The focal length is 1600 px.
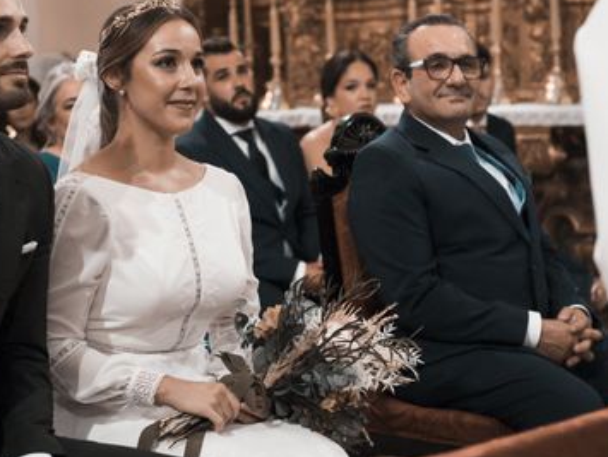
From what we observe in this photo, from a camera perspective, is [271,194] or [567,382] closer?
[567,382]

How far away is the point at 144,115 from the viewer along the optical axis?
3854 millimetres

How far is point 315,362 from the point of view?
11.6ft

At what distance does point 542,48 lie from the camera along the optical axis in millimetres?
9951

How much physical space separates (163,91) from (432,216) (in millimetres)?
1002

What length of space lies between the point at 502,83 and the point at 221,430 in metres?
6.76

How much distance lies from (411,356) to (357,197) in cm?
54

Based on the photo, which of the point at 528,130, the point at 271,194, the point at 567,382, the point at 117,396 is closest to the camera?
the point at 117,396

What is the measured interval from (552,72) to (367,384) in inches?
257

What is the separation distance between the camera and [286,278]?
610 cm

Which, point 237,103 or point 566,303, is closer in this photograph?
point 566,303

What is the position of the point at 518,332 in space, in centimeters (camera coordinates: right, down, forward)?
(59, 29, 440)

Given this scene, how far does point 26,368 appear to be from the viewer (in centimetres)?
334

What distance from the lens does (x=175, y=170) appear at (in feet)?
12.9

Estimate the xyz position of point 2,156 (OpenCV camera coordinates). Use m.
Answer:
(-0.63, -0.15, 3.31)

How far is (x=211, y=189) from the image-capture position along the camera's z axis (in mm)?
3924

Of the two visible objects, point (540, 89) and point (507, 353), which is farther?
point (540, 89)

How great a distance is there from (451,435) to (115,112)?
1.26 metres

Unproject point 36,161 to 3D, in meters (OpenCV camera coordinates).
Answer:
(-0.57, -0.14, 3.41)

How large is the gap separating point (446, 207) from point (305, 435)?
1106 millimetres

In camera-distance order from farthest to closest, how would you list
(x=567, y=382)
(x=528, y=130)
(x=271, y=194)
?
(x=528, y=130) → (x=271, y=194) → (x=567, y=382)

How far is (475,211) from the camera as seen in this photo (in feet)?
14.8

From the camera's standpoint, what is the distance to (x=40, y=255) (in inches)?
134
